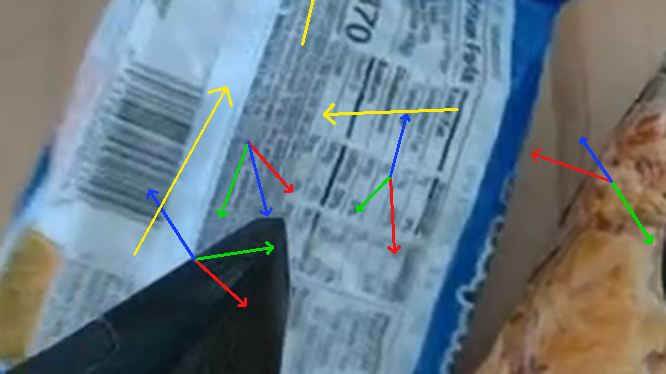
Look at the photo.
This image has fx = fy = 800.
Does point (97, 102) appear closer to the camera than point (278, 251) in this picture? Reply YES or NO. NO
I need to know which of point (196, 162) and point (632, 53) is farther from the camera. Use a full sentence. Comparing point (632, 53) and point (196, 162), the more distant object is point (632, 53).
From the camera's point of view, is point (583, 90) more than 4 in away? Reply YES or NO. YES
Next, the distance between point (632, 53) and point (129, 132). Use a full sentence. The Euclidean distance from point (632, 53) to point (129, 132) measures 6 in.
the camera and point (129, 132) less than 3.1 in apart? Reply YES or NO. NO
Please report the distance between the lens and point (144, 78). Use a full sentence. From the viewpoint of this photo, point (144, 78) is 6 in away.
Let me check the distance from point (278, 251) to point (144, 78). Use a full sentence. Taking depth into account, point (278, 251) and point (144, 78) are 3 in apart.
